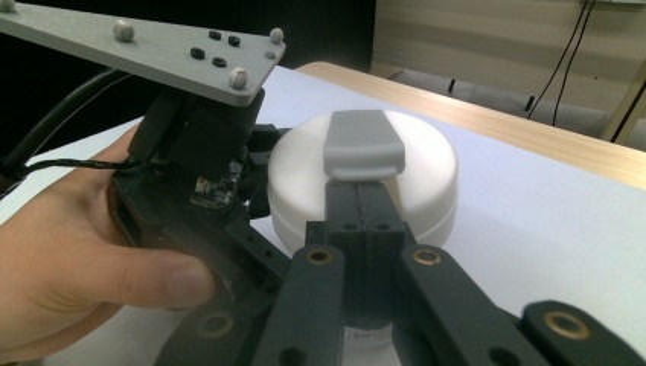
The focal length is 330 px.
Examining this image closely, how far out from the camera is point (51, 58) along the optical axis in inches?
24.73

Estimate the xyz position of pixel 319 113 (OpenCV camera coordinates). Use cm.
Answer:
(-0.4, -8.5, 40.8)

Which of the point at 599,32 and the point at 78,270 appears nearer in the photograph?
the point at 78,270

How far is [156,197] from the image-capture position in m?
0.12

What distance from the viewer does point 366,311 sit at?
8.1 centimetres

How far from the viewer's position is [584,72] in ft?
3.81

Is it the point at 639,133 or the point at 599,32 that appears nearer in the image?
the point at 599,32

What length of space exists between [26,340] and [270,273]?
0.10 meters

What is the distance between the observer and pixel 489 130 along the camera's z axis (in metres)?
0.39

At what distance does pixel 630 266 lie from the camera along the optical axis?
0.21 m

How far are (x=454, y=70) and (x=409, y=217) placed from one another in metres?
1.53

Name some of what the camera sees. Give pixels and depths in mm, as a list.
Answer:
- container (427,179): 103 mm

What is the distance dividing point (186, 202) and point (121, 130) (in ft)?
1.20

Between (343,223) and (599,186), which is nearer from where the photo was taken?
(343,223)

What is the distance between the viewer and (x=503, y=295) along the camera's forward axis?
0.21 meters

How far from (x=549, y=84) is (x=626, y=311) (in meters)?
1.31

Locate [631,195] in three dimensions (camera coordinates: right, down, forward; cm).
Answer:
(24.7, 1.1, 26.3)

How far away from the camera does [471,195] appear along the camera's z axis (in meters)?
0.28
